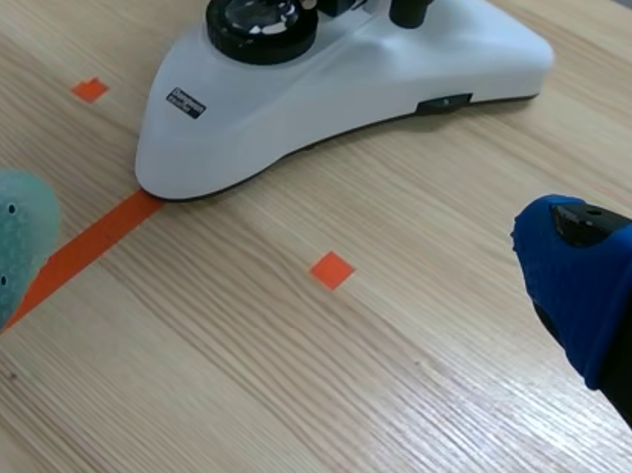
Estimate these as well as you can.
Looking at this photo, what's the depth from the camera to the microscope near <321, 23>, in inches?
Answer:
13.9
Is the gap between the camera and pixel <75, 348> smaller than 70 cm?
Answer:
yes
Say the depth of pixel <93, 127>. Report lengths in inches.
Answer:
15.5
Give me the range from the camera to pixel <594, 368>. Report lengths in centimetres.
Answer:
9.7
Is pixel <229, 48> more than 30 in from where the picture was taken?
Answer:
no
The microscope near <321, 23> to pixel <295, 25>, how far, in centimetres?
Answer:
2.5
